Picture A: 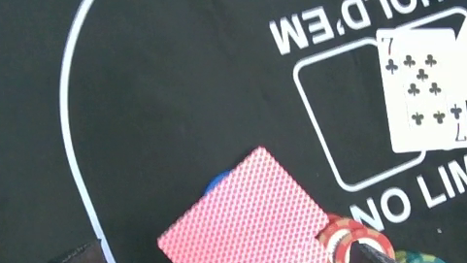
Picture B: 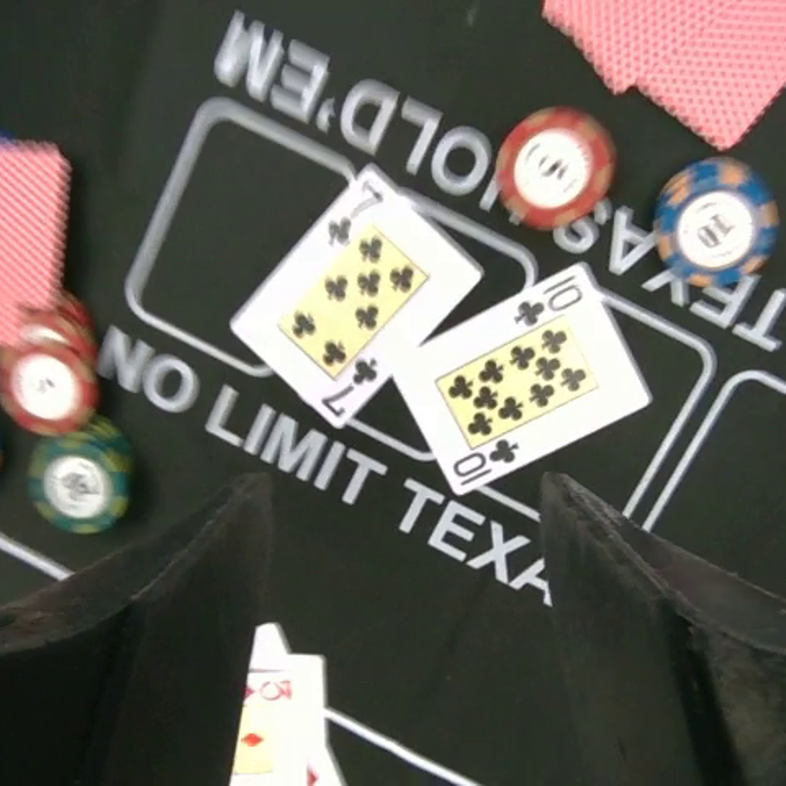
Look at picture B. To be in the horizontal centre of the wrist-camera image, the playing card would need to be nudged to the left.
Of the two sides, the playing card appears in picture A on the right.
